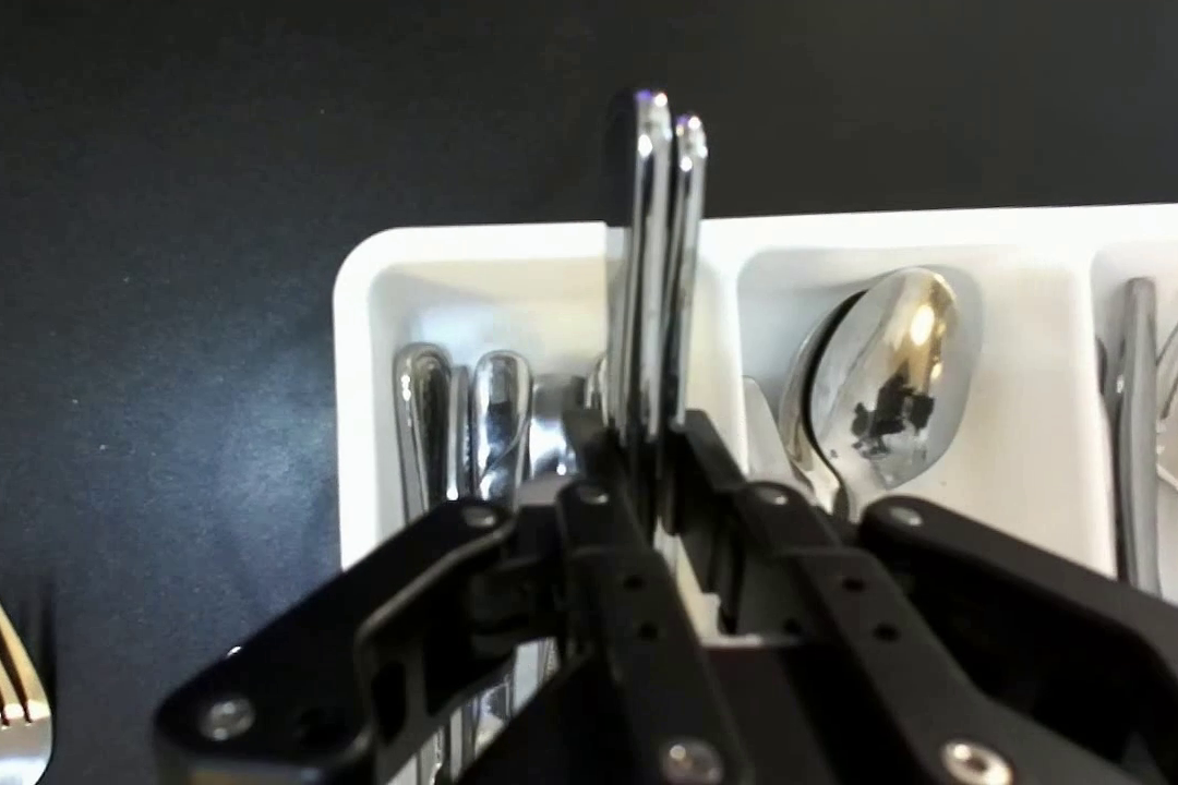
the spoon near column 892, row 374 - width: 6 centimetres.
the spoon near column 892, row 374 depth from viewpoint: 21 centimetres.
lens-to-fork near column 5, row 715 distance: 23 centimetres.
